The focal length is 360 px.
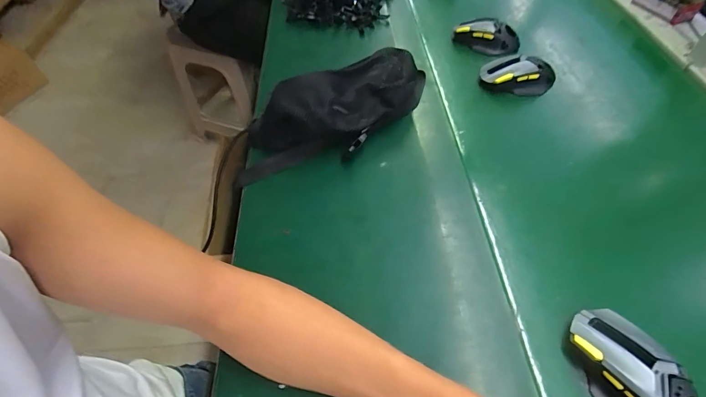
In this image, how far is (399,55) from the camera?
1.779 feet

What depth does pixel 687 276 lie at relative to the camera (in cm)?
87.0

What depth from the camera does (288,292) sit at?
338 mm

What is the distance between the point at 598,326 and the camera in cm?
34.0

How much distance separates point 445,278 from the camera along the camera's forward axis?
389 mm

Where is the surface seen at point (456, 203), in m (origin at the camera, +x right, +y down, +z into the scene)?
(0.128, 0.006, 0.447)

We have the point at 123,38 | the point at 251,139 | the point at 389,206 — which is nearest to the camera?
the point at 389,206

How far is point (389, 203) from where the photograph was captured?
0.455 meters

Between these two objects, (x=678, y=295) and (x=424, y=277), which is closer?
(x=424, y=277)

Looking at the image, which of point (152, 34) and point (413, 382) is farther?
point (152, 34)

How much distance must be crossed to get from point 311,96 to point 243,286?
0.268 meters

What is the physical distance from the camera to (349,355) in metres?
0.304

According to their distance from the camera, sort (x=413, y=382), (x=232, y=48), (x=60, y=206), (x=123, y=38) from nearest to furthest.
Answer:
(x=60, y=206), (x=413, y=382), (x=232, y=48), (x=123, y=38)

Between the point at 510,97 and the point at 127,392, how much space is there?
0.637 metres

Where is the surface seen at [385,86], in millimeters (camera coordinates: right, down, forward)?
(45, -156, 502)

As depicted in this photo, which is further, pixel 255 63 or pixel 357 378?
pixel 255 63

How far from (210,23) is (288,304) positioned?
1035mm

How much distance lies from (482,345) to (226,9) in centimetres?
108.1

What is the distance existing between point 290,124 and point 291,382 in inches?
12.67

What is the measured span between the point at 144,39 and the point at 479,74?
1.872 meters

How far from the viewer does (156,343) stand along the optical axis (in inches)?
24.51

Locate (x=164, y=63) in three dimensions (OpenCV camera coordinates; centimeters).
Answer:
(-91.8, -65.4, 175.4)

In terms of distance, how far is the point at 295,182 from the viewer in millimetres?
496
